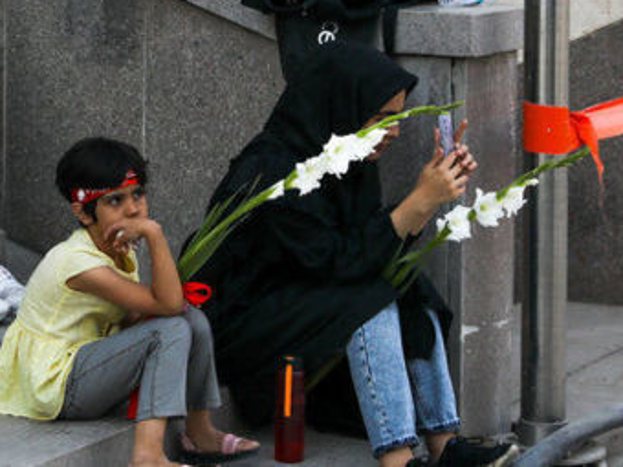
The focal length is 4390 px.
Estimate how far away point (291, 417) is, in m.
11.38
